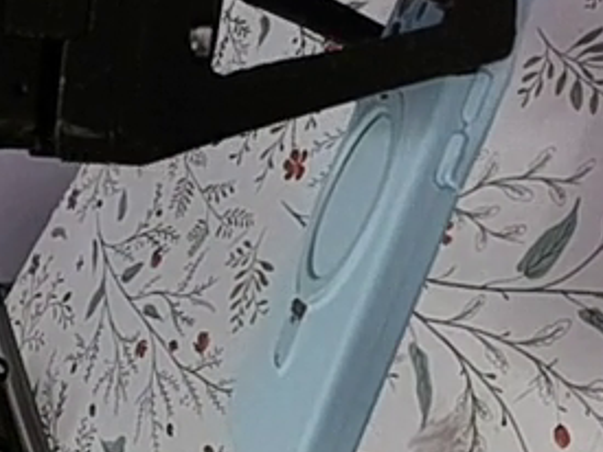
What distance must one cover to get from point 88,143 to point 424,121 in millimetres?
69

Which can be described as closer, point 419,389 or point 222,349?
point 419,389

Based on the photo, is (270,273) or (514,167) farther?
(270,273)

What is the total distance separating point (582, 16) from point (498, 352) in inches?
5.79

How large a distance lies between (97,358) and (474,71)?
14.64 inches

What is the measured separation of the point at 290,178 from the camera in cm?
38.7

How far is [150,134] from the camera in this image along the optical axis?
0.117 metres

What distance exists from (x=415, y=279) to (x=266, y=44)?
0.331 metres

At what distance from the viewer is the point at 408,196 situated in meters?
0.149

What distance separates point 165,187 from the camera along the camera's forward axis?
0.474m

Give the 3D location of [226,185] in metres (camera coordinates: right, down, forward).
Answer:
(-0.042, -0.023, 0.425)

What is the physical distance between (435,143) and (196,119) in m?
0.052

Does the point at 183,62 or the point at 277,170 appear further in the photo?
the point at 277,170

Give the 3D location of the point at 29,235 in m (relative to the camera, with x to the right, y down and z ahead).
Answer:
(-0.252, 0.008, 0.662)

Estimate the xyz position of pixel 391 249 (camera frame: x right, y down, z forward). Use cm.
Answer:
(1.8, 0.5, 15.0)

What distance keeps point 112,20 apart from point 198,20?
14 millimetres

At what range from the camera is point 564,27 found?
11.76 inches

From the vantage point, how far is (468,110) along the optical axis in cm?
14.8

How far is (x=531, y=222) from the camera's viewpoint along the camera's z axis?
276 mm

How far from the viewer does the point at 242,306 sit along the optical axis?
377 millimetres

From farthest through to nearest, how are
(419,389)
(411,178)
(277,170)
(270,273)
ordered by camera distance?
(277,170) > (270,273) > (419,389) > (411,178)

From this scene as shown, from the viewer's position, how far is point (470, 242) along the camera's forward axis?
293mm

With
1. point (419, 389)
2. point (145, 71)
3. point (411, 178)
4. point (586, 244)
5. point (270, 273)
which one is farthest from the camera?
point (270, 273)
